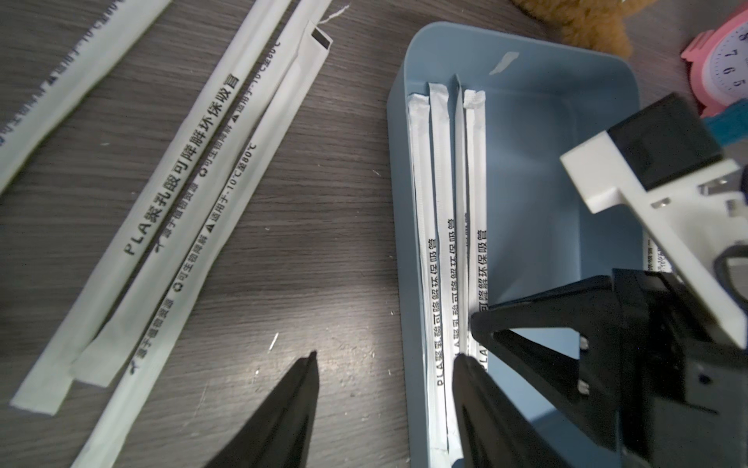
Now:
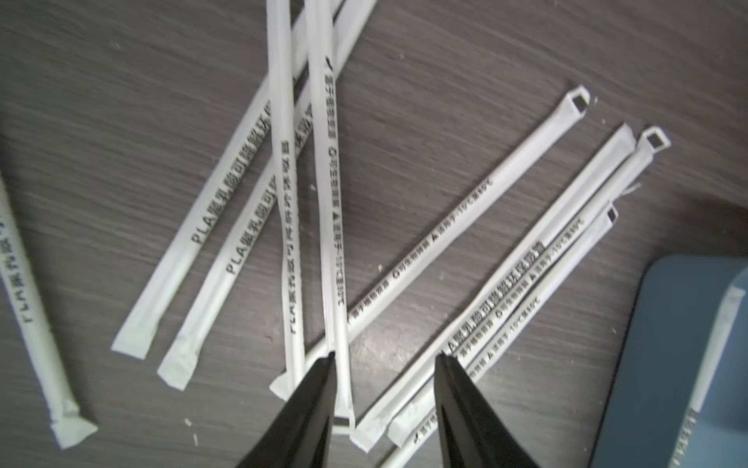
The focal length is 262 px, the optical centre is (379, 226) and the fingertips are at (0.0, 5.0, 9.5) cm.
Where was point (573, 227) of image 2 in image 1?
[270, 52]
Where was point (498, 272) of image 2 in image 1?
[185, 120]
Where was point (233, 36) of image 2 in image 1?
out of view
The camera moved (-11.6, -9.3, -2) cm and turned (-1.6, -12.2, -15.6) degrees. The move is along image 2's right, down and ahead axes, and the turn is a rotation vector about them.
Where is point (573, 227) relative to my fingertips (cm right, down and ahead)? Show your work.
In image 1: (270, 52)
Lens distortion: small
Without the rotation = (270, 52) rotated by (1.6, 12.2, 15.6) degrees = (378, 34)
Parallax in x = 378 - 573 = -195 px
Pixels from centre = 378 - 379 = -1 px
Depth = (focal length * move right - pixels from centre * move ahead) / parallax = (262 * (-11.6) - (-1) * (-2)) / (-195) = (-3039.2 - 2) / (-195) = -3041.2 / (-195) = 15.6 cm
Right of the camera = (x - centre x) * depth / focal length = (573 - 379) * 15.6 / 262 = 11.6 cm
Down from the camera = (y - centre y) * depth / focal length = (227 - 226) * 15.6 / 262 = 0.1 cm
From the fingertips = (right, down, depth) - fingertips = (11.6, 0.1, 15.6) - (0.0, 5.0, 9.5) = (11.6, -4.9, 6.1) cm
Between the fingers? no
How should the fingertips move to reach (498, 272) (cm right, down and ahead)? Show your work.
In image 1: (185, 120)
Lens distortion: small
Without the rotation = (185, 120) rotated by (1.6, 12.2, 15.6) degrees = (290, 87)
Parallax in x = 290 - 498 = -208 px
Pixels from centre = 290 - 379 = -89 px
Depth = (focal length * move right - pixels from centre * move ahead) / parallax = (262 * (-11.6) - (-89) * (-2)) / (-208) = (-3039.2 - 178) / (-208) = -3217.2 / (-208) = 15.5 cm
Right of the camera: about 7.0 cm
Down from the camera: about 2.5 cm
From the fingertips = (right, down, depth) - fingertips = (7.0, 2.5, 15.5) - (0.0, 5.0, 9.5) = (7.0, -2.5, 6.0) cm
Between the fingers? no
